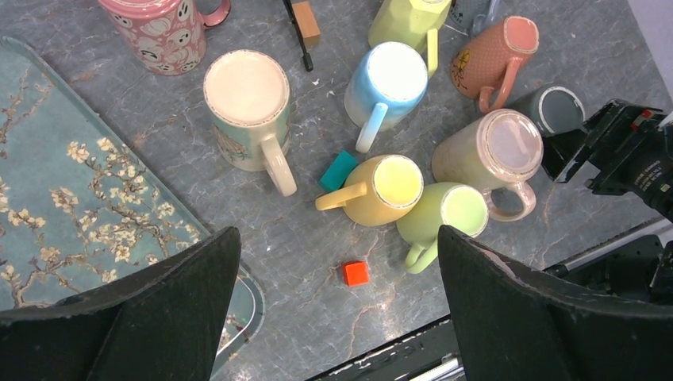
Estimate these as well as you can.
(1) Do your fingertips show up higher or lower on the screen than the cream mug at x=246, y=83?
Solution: The fingertips are lower in the photo.
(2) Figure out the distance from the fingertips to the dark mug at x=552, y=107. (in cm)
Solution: roughly 40 centimeters
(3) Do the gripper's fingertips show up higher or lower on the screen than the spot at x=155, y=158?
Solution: In the picture, the gripper's fingertips appear lower than the spot at x=155, y=158.
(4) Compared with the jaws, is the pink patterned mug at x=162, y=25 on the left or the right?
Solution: Easy: left.
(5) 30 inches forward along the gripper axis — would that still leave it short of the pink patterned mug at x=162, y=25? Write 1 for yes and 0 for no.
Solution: 0
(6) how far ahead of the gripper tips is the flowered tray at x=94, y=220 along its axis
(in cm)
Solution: Approximately 14 centimeters.
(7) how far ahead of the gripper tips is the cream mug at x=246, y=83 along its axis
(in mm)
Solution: 184 millimeters forward.
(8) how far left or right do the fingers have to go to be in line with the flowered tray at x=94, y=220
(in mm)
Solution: Maybe 271 millimeters to the left.
